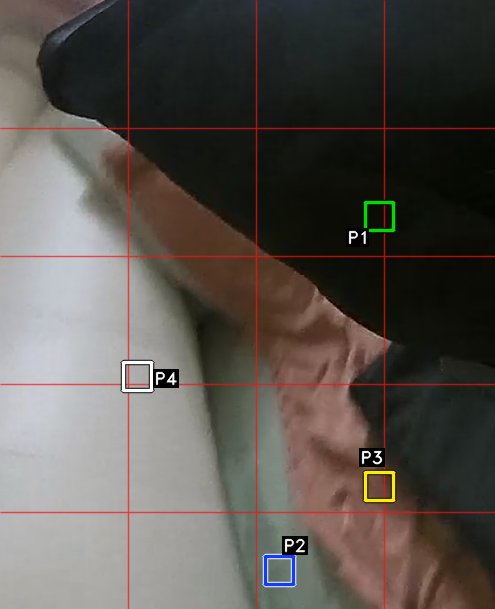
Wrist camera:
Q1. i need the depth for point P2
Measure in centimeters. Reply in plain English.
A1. Seen from the camera, point P2 lies at a depth of 50.6 cm.

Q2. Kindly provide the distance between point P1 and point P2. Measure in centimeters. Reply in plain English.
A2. Point P2 lies at a distance from point P1 of about 50.1 cm.

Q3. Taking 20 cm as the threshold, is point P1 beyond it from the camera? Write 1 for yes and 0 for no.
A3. 0

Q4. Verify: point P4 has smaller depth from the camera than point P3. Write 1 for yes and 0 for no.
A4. 0

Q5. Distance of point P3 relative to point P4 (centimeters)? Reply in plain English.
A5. The distance separating point P4 and point P3 is roughly 31.0 cm.

